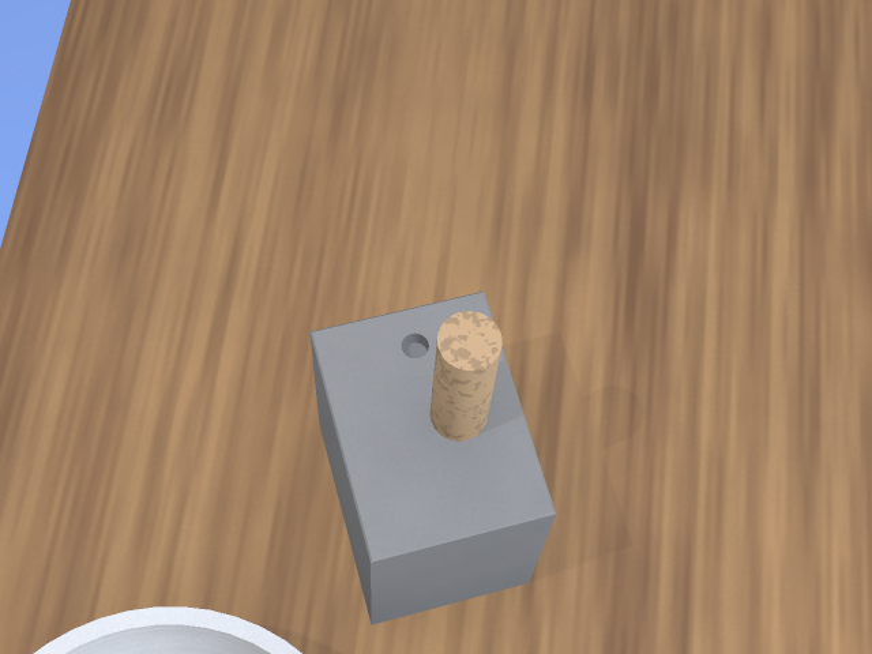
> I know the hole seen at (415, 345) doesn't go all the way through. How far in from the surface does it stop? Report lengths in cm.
~0.6 centimetres.
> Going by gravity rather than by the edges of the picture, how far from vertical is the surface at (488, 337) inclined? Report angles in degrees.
~90°.
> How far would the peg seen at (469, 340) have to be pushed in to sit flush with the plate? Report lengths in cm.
~4.5 centimetres.
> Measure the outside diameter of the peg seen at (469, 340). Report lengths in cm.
~1.4 centimetres.
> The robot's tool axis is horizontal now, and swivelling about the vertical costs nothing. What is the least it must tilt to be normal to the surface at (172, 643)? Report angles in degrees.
~15°.
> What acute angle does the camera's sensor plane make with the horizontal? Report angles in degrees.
~25°.
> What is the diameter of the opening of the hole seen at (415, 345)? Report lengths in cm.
~0.7 centimetres.
